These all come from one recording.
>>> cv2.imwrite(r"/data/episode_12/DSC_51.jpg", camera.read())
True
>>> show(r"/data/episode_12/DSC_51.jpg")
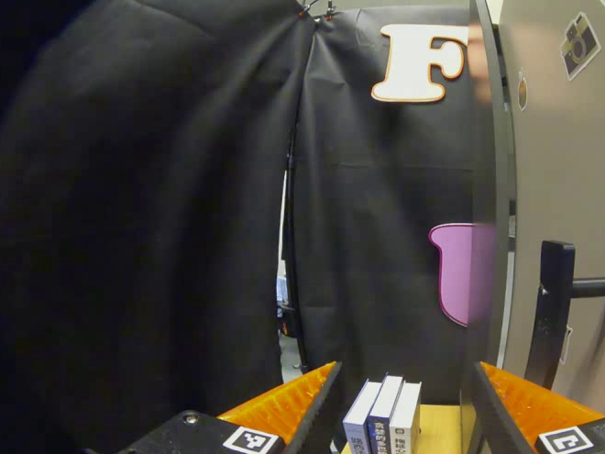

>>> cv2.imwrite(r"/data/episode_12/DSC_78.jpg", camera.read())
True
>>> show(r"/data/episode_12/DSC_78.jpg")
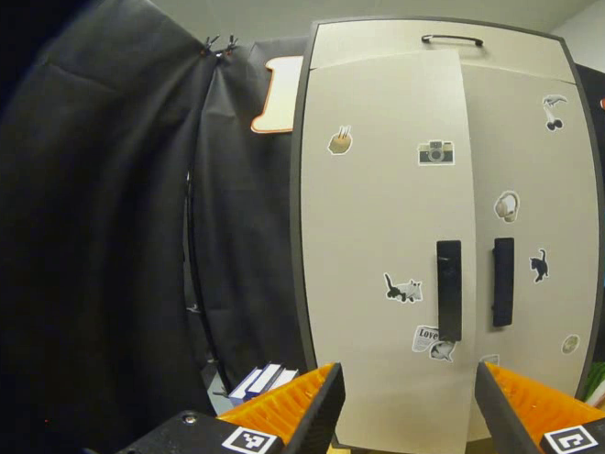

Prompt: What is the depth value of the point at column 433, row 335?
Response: 30.4 centimeters

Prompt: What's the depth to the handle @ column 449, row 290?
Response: 28.1 centimeters

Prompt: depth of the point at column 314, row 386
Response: 12.1 centimeters

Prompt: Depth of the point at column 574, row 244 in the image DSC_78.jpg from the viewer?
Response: 27.8 centimeters

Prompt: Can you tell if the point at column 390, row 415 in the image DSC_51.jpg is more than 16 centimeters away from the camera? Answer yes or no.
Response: yes

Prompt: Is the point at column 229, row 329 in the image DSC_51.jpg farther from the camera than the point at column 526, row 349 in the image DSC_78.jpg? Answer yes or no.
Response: yes

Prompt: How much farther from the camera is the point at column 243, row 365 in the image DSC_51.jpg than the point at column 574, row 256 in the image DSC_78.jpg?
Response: 32.8 centimeters

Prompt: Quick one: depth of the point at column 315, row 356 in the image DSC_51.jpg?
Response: 69.3 centimeters

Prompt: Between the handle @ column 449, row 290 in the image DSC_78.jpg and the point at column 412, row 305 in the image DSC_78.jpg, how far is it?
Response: 5.7 centimeters

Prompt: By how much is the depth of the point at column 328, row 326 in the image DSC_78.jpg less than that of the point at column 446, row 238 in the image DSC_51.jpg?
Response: 20.6 centimeters

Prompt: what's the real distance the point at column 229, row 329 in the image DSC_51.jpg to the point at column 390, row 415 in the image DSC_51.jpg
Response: 38.3 centimeters

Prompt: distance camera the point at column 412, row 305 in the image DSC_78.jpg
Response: 32.0 centimeters

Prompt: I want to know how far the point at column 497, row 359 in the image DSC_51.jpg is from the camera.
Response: 24.0 centimeters

